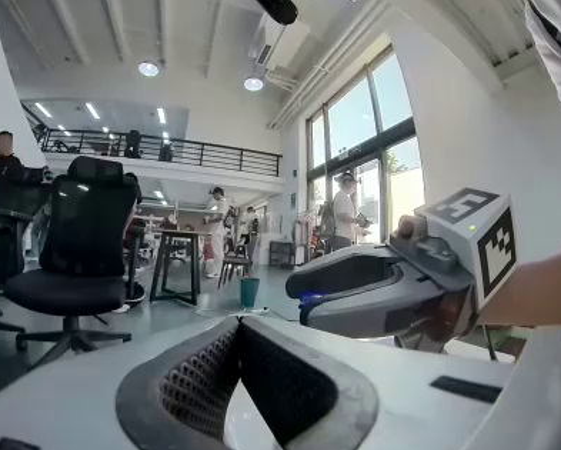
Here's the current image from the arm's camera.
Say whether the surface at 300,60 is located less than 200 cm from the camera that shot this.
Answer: nope
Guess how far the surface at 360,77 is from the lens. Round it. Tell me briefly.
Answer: The depth is 443 cm.
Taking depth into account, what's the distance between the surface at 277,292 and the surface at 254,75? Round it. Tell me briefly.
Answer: roughly 605 cm
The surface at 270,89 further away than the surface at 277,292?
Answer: yep
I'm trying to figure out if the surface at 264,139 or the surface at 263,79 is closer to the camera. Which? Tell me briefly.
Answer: The surface at 263,79, I think.
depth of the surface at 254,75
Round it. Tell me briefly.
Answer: Roughly 565 cm from the viewpoint.
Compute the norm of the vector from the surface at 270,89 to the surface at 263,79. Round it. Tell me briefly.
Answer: It comes to 68 cm.
